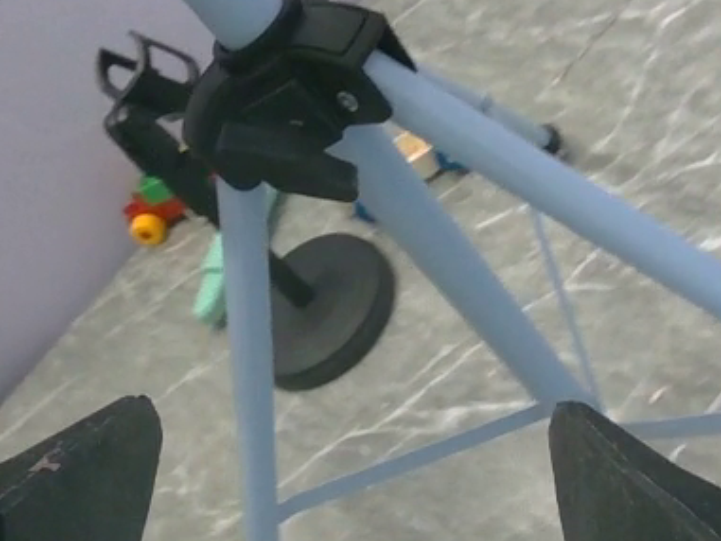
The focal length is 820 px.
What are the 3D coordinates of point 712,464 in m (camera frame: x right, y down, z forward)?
(0.153, 0.085, 0.349)

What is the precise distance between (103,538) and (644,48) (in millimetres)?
494

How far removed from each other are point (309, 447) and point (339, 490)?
0.048 metres

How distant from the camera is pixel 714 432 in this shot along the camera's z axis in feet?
1.167

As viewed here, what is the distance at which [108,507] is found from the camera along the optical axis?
12.3 centimetres

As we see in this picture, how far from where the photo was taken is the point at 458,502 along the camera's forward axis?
40.8 centimetres

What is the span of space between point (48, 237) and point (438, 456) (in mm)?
455

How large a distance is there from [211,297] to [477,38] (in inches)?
11.04

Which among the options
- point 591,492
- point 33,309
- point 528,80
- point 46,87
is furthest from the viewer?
point 33,309

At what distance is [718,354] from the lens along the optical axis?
0.377 metres

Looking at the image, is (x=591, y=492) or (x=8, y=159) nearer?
(x=591, y=492)

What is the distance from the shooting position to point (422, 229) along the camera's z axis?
0.771 feet

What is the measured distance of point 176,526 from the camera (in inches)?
20.06

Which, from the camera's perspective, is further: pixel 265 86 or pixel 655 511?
pixel 265 86

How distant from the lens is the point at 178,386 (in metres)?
0.588

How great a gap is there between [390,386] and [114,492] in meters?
0.360

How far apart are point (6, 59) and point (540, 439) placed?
0.511 metres

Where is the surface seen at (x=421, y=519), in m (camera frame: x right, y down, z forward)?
(0.031, 0.128, 0.415)

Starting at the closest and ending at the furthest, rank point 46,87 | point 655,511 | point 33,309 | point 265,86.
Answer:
point 655,511 → point 265,86 → point 46,87 → point 33,309

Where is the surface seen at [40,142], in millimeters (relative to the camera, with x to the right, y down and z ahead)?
(-266, -105, 695)

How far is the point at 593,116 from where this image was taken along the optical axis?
1.688 feet

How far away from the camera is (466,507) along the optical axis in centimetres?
40.4

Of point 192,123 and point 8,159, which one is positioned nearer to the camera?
point 192,123
